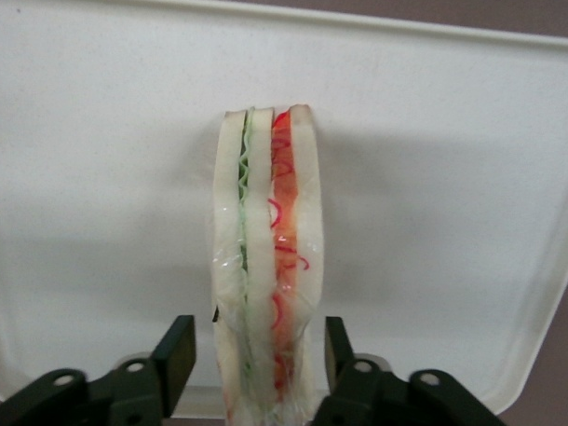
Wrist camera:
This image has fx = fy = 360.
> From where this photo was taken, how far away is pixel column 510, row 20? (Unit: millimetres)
Around 185 millimetres
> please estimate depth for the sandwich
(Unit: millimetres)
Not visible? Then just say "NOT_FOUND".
Around 140 millimetres
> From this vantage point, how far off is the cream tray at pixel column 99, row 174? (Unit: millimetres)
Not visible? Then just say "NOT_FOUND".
Around 206 millimetres
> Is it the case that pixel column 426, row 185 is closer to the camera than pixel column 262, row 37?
No
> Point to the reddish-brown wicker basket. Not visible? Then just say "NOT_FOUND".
NOT_FOUND
